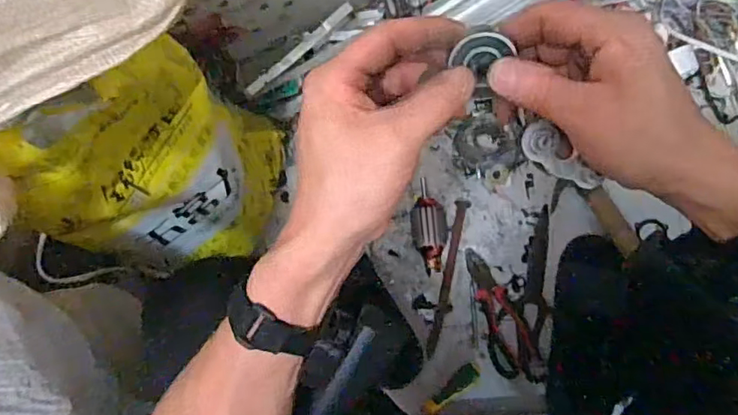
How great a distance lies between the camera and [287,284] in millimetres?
305

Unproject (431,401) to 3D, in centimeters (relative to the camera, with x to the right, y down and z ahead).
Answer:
(9.5, 29.6, 82.8)

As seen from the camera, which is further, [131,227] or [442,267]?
[442,267]

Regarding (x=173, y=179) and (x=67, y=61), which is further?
(x=173, y=179)

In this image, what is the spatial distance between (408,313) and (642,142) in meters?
0.632

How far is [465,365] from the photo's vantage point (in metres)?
0.840

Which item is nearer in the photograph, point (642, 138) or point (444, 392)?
point (642, 138)

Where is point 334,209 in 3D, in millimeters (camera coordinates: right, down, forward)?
(-18, 1, 282)

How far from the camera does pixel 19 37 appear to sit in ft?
0.990

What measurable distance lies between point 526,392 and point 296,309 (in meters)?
0.616

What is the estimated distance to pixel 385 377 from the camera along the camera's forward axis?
32.60 inches

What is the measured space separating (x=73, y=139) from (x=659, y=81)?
0.431m

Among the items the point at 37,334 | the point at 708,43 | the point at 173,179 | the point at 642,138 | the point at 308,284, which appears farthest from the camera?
the point at 708,43

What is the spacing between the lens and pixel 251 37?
0.810 m

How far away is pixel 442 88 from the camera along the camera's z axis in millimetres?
288

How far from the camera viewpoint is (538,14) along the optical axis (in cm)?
29.1

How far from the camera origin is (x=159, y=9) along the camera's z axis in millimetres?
333

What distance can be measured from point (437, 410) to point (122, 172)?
0.557 m

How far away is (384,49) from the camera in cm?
29.3

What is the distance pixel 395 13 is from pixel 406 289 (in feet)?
1.461

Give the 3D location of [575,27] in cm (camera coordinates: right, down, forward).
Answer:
(10.8, -9.4, 28.3)

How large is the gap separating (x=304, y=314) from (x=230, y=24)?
0.577 m

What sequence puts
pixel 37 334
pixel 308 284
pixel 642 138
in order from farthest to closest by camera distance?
pixel 37 334
pixel 308 284
pixel 642 138
